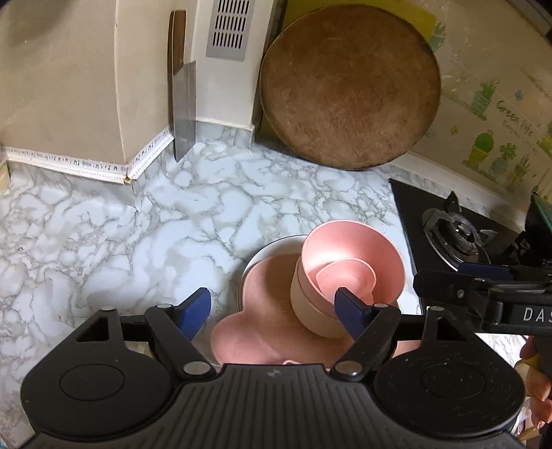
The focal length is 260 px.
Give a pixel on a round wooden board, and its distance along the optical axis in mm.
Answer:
(348, 86), 423 mm

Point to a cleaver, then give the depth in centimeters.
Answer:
[182, 103], 42.4 centimeters

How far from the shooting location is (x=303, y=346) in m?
0.252

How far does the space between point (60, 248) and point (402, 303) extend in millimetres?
537

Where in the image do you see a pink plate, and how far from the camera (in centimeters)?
(256,332), 24.7 centimeters

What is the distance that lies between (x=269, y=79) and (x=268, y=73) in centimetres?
1.3

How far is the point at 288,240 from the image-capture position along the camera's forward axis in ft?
1.141

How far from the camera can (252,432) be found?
3.9 centimetres

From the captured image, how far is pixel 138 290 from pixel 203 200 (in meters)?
0.190

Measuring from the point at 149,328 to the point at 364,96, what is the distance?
1.676 ft

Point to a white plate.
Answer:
[266, 248]

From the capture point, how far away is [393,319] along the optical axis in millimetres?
87

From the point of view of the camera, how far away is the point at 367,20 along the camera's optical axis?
0.315m

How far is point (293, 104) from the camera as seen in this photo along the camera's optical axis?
1.521ft

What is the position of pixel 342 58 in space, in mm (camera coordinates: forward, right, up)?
(382, 127, 308)

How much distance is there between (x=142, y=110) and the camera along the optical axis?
0.332m

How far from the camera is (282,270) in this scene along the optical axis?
0.312 m

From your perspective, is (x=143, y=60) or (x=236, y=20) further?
(x=236, y=20)

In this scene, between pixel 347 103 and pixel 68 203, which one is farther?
pixel 347 103

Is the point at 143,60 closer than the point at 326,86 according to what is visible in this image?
Yes

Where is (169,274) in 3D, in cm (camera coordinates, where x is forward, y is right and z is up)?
(31.8, -13.6, -5.9)
